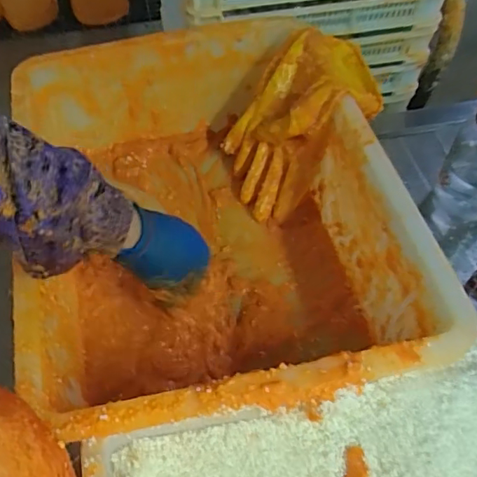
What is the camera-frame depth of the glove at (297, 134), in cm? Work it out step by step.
Edges: (359, 52), (237, 190)
Physical size across the line of sight ~ 25.5 cm
Apparent size = sqrt((359 - 237)**2 + (190 - 52)**2) = 184 px
Focal length ~ 510 px
Depth = focal length * physical size / apparent size = 510 * 25.5 / 184 = 70.7 cm
